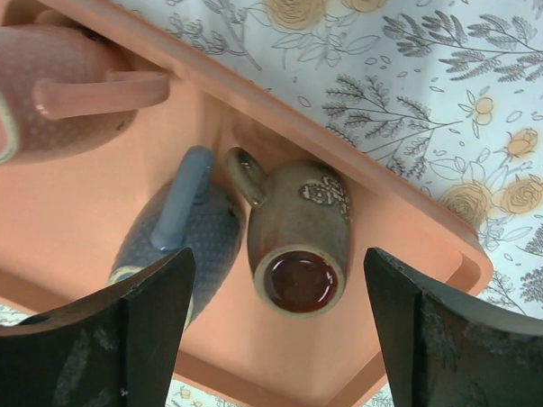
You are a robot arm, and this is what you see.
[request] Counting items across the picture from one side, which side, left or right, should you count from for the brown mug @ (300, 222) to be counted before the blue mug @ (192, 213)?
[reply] Right
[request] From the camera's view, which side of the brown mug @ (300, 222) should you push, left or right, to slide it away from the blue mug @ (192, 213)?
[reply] Left
